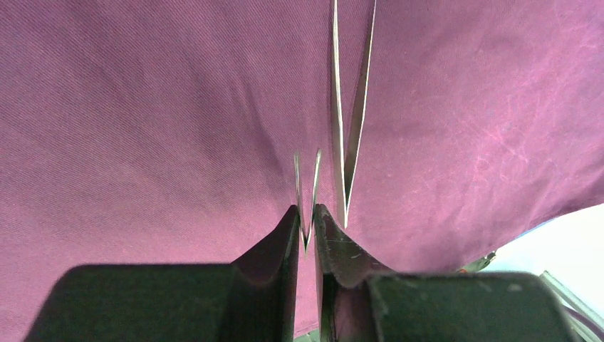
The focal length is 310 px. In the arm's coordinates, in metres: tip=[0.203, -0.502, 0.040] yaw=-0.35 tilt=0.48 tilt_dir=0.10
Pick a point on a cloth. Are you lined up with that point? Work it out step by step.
Cloth: at (164, 94)
Where the gripper would land: (291, 187)
Error right in the image ≈ -0.047 m
Error up in the image ≈ 0.062 m
Image right, in the arm's axes = (cos(yaw), sin(yaw)) = (cos(-0.35), sin(-0.35)) = (0.939, -0.343)
Image up, in the arm's axes = (-sin(yaw), cos(yaw)) = (0.343, 0.939)
Move = error right · image right + error up · image up = -0.047 · (0.939, -0.343) + 0.062 · (0.343, 0.939) = (-0.023, 0.074) m
Goal = tip + move = (0.203, -0.502) + (-0.023, 0.074) = (0.180, -0.428) m
Distance to move = √((-0.023)² + 0.074²) = 0.077 m
Lined up (within 0.02 m)? 0.077 ≥ 0.02, so no
